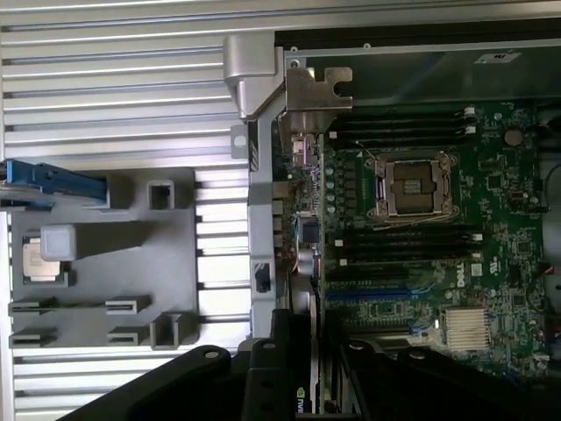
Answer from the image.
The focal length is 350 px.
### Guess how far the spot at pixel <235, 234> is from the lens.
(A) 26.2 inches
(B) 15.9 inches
B

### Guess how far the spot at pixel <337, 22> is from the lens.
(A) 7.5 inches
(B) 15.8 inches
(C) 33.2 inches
B

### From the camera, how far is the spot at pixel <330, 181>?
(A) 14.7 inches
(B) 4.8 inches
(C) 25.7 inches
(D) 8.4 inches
A

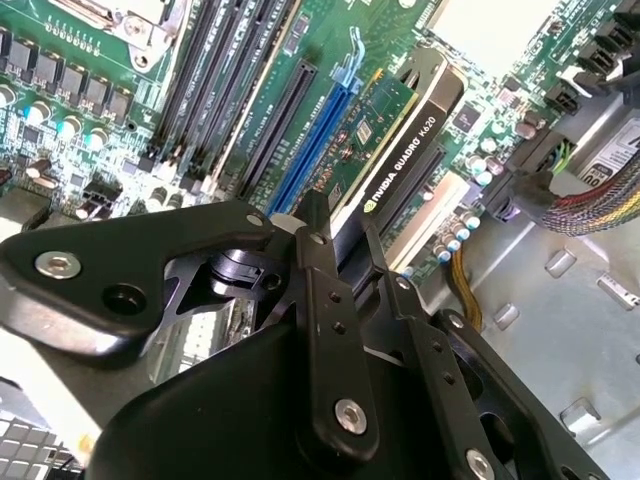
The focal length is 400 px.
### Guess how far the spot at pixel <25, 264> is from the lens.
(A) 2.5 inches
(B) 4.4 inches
A

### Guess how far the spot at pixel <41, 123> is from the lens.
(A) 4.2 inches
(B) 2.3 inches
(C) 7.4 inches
C

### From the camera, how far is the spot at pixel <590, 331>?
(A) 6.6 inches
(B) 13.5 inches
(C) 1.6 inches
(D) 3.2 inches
A

